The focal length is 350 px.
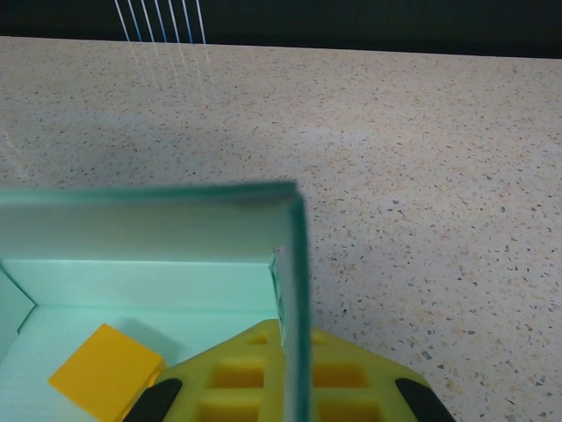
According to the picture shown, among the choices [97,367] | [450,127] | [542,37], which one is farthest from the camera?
[542,37]

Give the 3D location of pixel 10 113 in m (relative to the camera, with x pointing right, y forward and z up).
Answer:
(-0.268, 0.336, 0.099)

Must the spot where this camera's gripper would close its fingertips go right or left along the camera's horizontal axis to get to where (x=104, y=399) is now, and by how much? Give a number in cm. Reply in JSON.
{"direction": "left", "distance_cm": 6.9}

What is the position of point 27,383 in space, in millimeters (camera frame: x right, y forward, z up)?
(-120, 160, -79)

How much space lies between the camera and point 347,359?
0.071 meters

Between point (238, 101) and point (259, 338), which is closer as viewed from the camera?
point (259, 338)

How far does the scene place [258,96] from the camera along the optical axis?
34.5 centimetres

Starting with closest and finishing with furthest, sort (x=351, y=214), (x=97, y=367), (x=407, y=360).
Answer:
(x=97, y=367) < (x=407, y=360) < (x=351, y=214)

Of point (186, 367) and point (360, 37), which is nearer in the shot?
point (186, 367)

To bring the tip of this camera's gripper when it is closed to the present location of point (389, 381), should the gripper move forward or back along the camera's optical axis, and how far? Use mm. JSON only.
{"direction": "back", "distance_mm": 30}

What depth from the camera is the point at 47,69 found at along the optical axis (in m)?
0.403

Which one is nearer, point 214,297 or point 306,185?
point 214,297

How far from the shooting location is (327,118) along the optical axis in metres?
0.314

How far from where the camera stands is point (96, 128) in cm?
31.4

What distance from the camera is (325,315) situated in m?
0.186

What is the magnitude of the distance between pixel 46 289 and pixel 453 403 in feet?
0.644

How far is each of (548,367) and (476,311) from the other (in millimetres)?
37

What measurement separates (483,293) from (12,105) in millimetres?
447

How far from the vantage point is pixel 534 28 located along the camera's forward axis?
38.5 centimetres

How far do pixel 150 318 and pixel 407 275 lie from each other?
0.468 feet

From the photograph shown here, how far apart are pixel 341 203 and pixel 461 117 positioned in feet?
0.529

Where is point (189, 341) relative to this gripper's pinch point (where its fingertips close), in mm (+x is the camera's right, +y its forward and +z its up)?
(-46, 72, -27)

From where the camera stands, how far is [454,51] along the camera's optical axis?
41.7cm

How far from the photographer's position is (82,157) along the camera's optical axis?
0.286 meters

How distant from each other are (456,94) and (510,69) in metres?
0.091

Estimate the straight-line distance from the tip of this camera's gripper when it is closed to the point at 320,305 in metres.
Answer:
0.100

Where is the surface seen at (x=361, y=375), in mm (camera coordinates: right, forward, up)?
(16, 69, -32)
